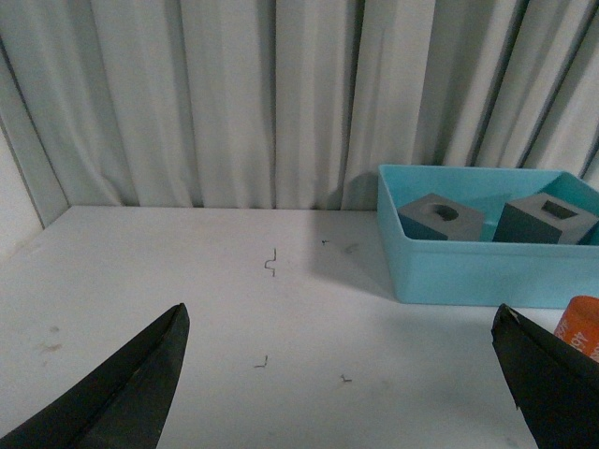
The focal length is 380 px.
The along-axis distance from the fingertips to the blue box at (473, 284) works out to 0.283 m.
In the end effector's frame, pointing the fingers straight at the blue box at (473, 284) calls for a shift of 0.204 m right and 0.216 m down.
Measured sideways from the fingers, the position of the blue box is 0.204 m right.
